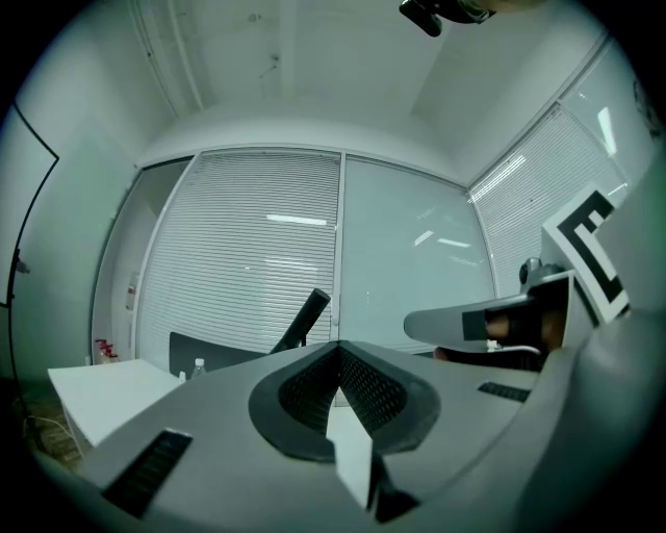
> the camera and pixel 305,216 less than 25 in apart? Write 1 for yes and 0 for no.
0
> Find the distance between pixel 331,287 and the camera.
roughly 31.5 in
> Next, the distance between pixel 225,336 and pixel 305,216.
roughly 31.0 in
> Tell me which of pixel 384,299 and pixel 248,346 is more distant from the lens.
pixel 384,299
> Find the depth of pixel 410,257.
roughly 35.7 in
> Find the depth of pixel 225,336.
roughly 25.5 in
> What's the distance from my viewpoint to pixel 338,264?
roughly 32.3 in
